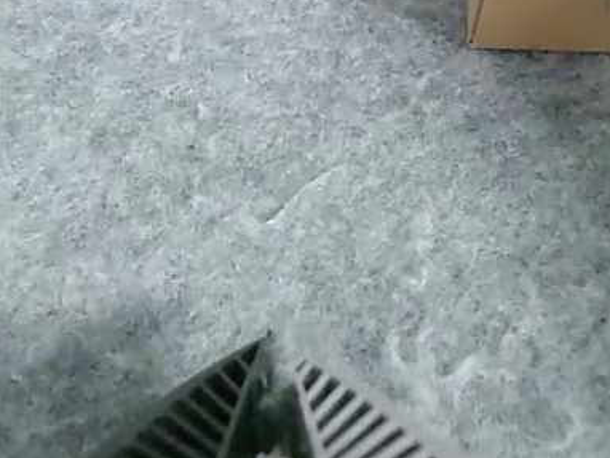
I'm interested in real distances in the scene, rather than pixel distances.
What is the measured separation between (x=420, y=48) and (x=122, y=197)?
9.7cm

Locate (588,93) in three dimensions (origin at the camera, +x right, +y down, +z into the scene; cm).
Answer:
(8.0, -3.8, 20.4)

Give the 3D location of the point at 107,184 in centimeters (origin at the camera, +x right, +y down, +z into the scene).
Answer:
(-5.5, -1.3, 20.4)

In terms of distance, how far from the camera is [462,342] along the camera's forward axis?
0.178 m

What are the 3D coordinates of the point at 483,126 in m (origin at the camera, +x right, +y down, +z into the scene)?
(0.050, -0.029, 0.202)

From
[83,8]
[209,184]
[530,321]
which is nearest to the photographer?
[530,321]

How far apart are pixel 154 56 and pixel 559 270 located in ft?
0.436

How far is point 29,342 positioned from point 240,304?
0.181 feet

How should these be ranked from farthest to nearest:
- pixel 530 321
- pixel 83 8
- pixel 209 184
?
1. pixel 83 8
2. pixel 209 184
3. pixel 530 321

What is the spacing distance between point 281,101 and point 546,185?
7.8cm

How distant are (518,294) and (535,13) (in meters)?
0.076

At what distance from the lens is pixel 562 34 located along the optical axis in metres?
0.202

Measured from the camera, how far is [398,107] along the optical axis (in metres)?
0.207

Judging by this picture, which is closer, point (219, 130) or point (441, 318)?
point (441, 318)

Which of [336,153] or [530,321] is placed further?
[336,153]

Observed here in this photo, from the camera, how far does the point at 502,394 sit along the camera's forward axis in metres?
0.172

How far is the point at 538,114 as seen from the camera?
203mm

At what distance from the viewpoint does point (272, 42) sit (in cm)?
22.0

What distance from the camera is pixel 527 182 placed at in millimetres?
194

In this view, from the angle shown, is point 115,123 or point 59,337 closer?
point 59,337

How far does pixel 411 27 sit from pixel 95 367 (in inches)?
5.23

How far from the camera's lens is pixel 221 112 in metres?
0.211

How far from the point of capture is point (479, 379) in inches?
6.84
